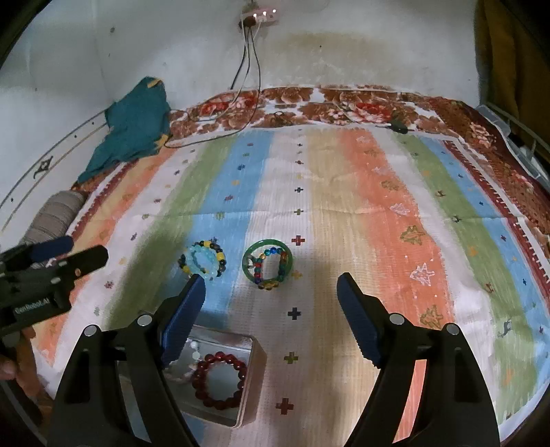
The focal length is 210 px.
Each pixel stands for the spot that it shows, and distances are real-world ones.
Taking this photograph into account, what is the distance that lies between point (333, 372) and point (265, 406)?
81mm

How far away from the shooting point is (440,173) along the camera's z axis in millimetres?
409

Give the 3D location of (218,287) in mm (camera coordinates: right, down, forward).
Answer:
(-79, 88, 280)

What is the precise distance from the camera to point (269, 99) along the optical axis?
2.615 feet

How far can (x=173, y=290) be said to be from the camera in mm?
278

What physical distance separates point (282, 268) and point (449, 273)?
26.1 centimetres

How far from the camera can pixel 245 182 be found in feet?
1.473

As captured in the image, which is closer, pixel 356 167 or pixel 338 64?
pixel 356 167

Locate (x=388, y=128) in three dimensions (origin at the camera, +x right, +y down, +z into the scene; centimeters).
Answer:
(38.4, -32.7, 58.7)

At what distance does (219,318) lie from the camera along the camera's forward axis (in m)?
0.247

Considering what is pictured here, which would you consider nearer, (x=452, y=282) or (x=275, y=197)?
(x=452, y=282)

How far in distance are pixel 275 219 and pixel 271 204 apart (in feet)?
0.137

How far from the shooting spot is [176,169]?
538 millimetres

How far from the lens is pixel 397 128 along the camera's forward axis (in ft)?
1.898

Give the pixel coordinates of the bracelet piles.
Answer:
[268, 265]

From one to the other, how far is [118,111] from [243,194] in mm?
1043

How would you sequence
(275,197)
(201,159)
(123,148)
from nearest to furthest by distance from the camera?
(275,197) → (201,159) → (123,148)

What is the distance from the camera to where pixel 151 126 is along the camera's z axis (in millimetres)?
725
